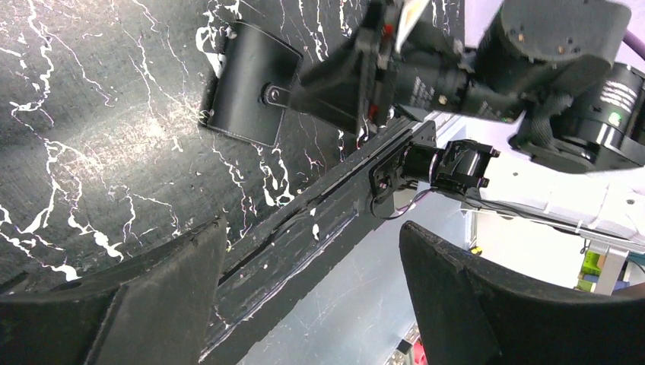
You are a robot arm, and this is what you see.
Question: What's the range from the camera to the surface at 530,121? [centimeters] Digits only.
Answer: 25.1

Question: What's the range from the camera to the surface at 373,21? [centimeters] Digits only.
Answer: 27.4

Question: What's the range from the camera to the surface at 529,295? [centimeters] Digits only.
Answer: 6.4

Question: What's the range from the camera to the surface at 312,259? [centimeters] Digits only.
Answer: 47.4

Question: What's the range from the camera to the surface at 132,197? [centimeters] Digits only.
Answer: 28.4

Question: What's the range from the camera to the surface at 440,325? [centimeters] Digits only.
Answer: 10.2

